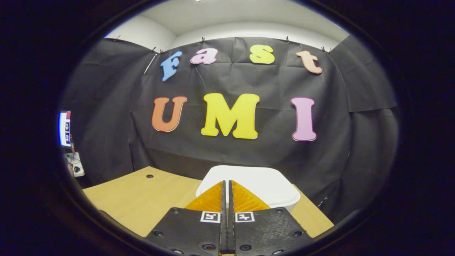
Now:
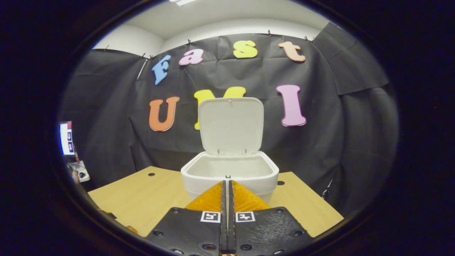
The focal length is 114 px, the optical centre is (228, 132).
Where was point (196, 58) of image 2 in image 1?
[209, 58]
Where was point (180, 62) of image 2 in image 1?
[191, 60]
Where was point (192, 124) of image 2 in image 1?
[199, 128]
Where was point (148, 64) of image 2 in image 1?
[157, 59]
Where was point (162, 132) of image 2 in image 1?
[166, 132]
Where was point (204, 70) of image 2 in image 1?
[216, 71]
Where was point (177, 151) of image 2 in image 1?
[179, 154]
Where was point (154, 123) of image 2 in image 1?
[157, 123]
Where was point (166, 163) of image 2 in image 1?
[166, 166]
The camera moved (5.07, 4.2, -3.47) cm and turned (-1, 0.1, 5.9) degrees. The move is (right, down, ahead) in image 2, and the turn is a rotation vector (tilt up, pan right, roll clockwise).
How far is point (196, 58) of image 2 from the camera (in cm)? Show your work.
In image 1: (209, 58)
Lens distortion: too large to triangulate
Estimated depth ≈ 73.4 cm
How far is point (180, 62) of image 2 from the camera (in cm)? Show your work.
In image 1: (191, 60)
Lens distortion: too large to triangulate
Estimated depth ≈ 74.9 cm
